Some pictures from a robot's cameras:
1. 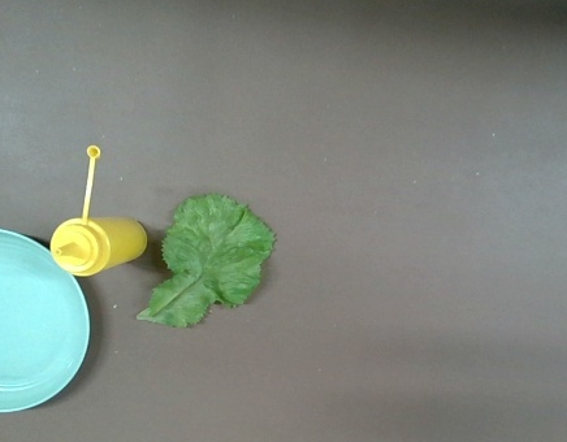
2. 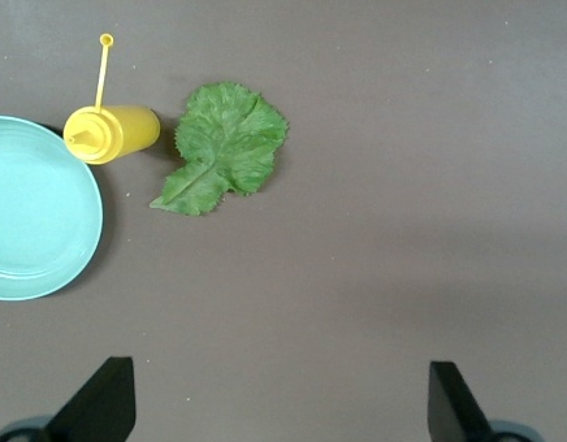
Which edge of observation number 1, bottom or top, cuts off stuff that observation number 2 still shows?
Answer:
bottom
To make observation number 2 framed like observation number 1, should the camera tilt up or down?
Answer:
up
